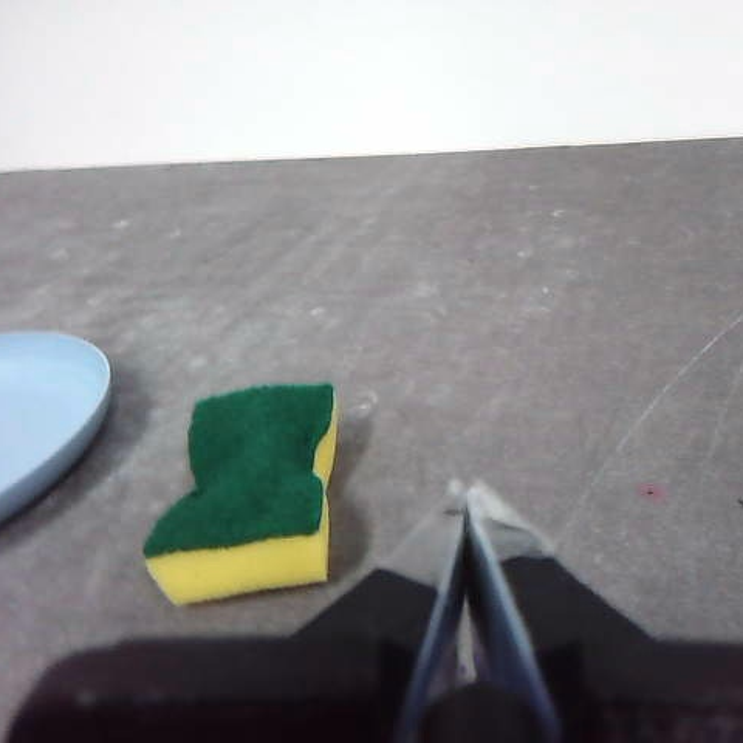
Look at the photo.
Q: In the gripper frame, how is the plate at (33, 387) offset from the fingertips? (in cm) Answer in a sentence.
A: Go 25.7 cm left, 8.8 cm down and 26.9 cm forward.
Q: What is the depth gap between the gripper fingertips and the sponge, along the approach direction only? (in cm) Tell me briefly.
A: Roughly 11.2 cm ahead of the tips.
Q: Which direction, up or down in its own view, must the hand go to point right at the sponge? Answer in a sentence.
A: That's a move down.
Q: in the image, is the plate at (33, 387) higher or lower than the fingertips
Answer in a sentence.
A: The plate at (33, 387) is higher in the image.
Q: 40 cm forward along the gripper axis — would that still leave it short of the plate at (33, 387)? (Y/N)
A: N
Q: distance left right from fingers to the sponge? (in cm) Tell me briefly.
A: Just about 8.2 cm left.
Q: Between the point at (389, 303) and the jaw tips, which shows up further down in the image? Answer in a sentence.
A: In the image, the jaw tips appear further down.
